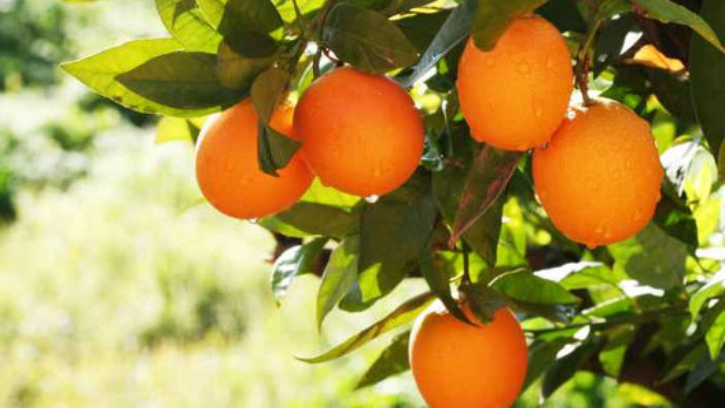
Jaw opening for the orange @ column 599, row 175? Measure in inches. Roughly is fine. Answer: 3 in
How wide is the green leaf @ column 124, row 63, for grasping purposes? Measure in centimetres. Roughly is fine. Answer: 4 cm
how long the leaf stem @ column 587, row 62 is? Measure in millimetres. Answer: 46 mm
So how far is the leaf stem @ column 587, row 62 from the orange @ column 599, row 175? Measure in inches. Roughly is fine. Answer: 3 in
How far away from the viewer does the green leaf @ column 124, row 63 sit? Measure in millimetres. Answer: 1118 mm
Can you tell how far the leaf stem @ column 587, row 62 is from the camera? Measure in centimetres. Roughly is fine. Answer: 106 cm
